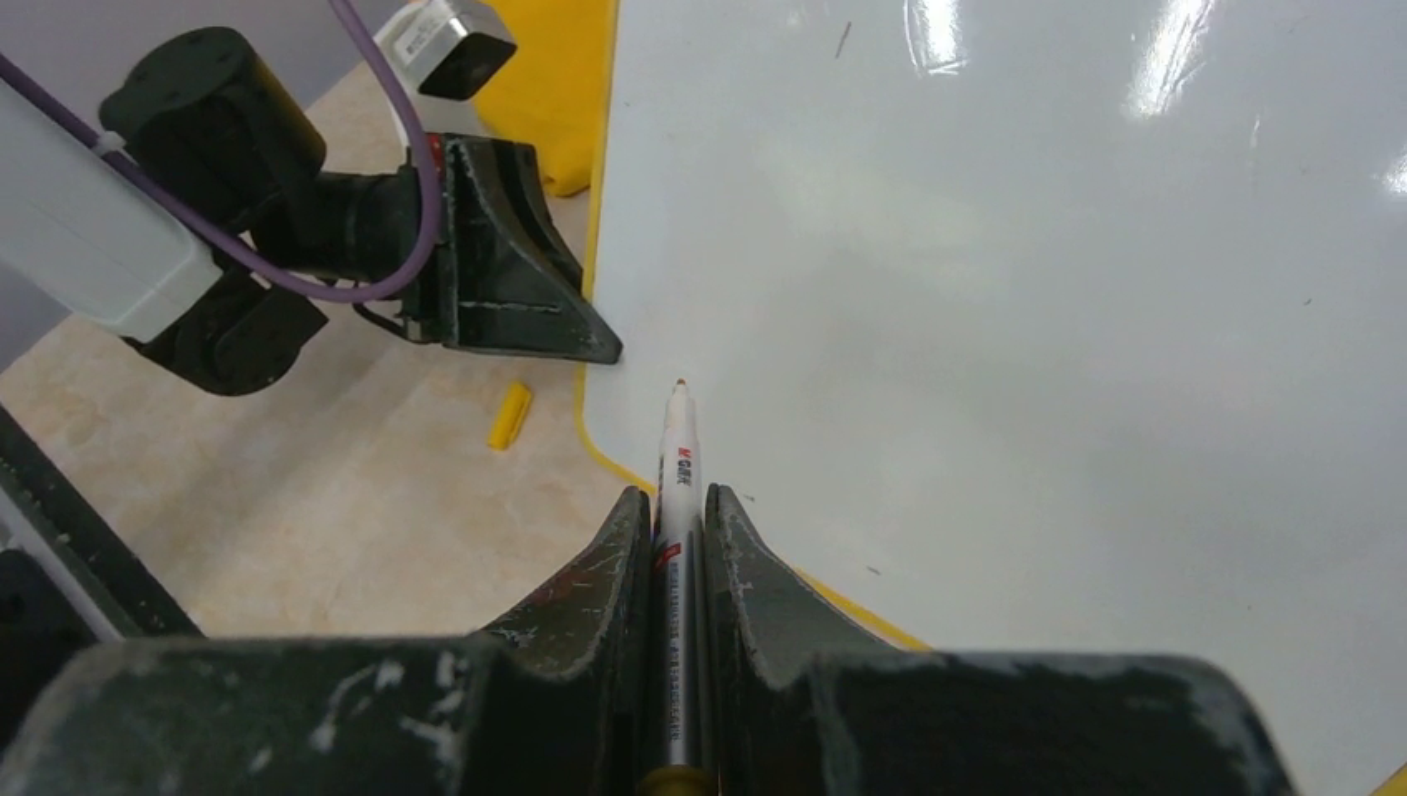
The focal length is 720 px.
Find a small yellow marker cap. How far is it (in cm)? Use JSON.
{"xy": [520, 397], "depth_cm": 43.0}
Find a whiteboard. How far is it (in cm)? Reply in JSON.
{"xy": [1004, 228], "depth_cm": 23.4}
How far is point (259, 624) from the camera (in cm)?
40.0
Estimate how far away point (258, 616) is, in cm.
40.3
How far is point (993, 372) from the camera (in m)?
0.252
